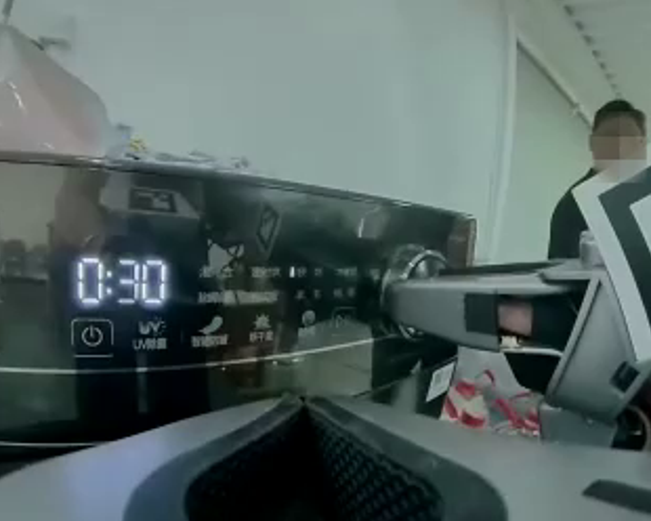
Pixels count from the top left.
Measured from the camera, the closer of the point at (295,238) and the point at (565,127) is the point at (295,238).
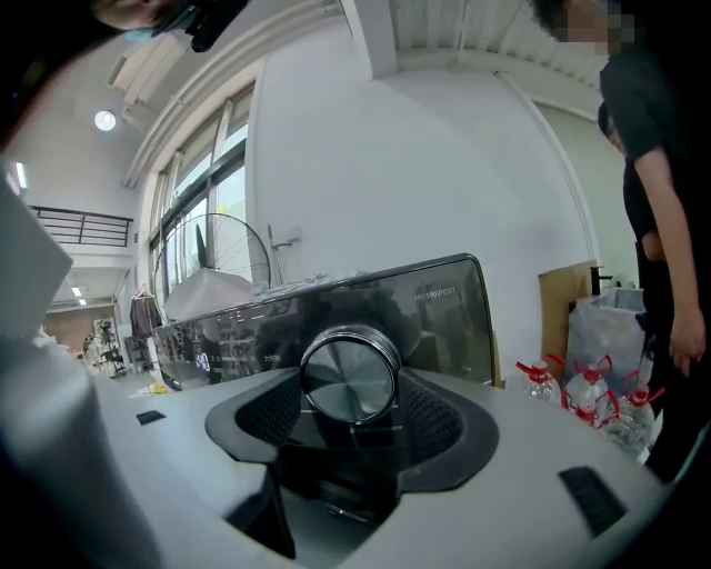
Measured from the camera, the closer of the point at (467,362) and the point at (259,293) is the point at (467,362).
